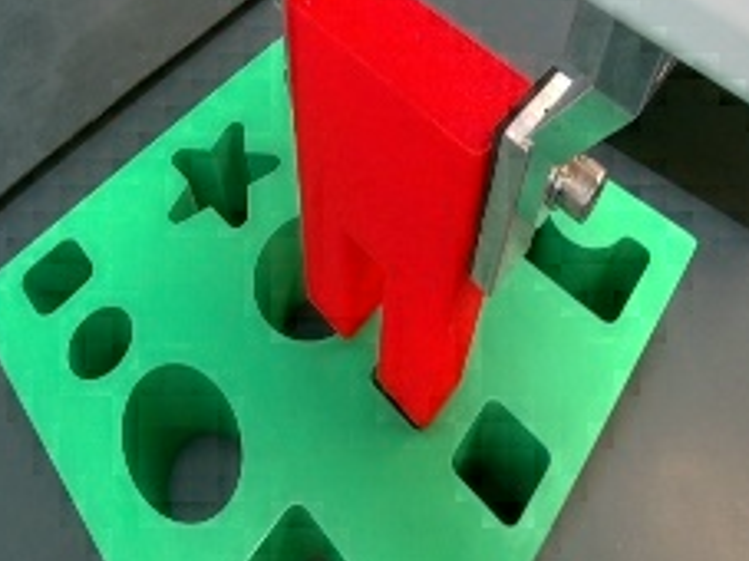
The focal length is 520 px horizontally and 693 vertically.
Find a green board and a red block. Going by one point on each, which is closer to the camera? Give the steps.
Green board: pixel (163, 311), depth ≈ 21.9 cm
Red block: pixel (397, 113), depth ≈ 11.9 cm
Compare the depths: 11.9 < 21.9
Closer to the camera: red block
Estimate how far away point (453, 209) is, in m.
0.120
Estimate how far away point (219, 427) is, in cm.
23.8
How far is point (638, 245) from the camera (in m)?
0.224
